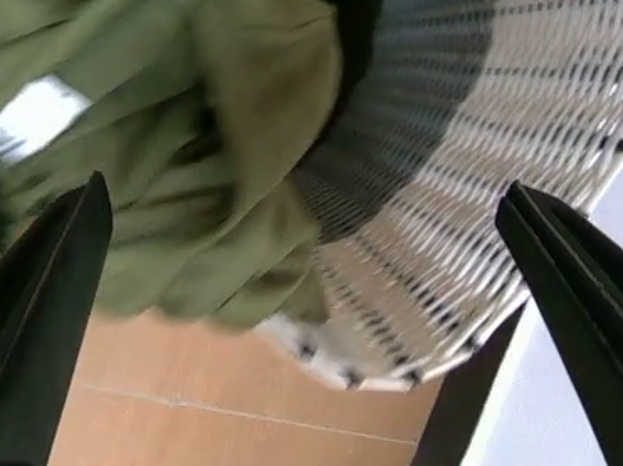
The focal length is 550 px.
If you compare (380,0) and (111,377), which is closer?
(380,0)

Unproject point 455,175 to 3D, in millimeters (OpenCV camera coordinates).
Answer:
(102, -41, 393)

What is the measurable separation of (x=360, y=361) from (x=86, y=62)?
0.201 meters

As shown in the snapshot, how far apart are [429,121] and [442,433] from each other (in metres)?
0.586

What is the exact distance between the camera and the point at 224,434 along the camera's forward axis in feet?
2.434

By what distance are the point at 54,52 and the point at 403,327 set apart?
0.238 m

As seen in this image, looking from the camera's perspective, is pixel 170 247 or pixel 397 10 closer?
pixel 170 247

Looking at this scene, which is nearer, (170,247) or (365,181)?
(170,247)

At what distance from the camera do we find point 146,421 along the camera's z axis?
2.280 feet

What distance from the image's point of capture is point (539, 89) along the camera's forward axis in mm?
361

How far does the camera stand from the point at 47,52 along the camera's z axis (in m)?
0.157

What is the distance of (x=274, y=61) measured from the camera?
6.46 inches

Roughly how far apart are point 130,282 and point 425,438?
77.6 cm

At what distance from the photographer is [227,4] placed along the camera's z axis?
14.8 cm

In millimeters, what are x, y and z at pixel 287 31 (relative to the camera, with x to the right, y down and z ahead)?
(-7, -63, 167)

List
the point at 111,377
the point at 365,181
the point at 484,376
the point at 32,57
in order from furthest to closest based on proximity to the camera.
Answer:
1. the point at 484,376
2. the point at 111,377
3. the point at 365,181
4. the point at 32,57

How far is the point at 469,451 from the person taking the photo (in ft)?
2.721

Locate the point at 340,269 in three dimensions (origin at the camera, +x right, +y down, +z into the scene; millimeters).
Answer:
(20, 25, 384)

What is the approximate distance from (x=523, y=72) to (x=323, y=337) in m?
0.232

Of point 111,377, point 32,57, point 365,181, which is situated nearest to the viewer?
point 32,57

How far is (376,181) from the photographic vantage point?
17.63 inches

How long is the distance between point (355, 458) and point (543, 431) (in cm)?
26.8

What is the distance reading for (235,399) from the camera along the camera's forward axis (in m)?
0.737
